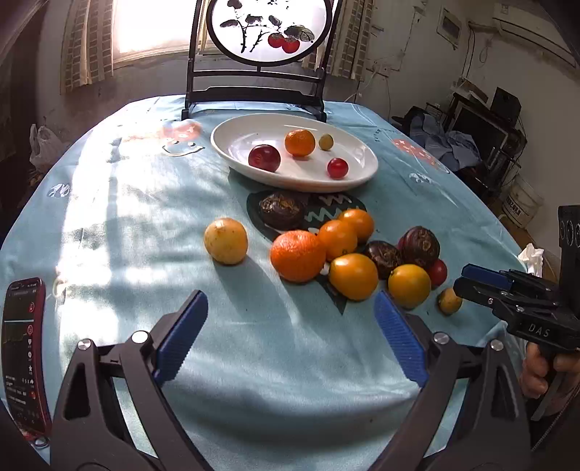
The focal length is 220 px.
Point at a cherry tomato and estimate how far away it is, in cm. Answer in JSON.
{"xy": [264, 157], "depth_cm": 25.5}
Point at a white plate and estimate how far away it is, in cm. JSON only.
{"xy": [238, 134], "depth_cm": 35.1}
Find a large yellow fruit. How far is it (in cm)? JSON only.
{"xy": [409, 282], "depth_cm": 16.5}
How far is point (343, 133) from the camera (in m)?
0.393
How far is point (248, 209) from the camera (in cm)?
23.4
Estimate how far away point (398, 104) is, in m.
1.211
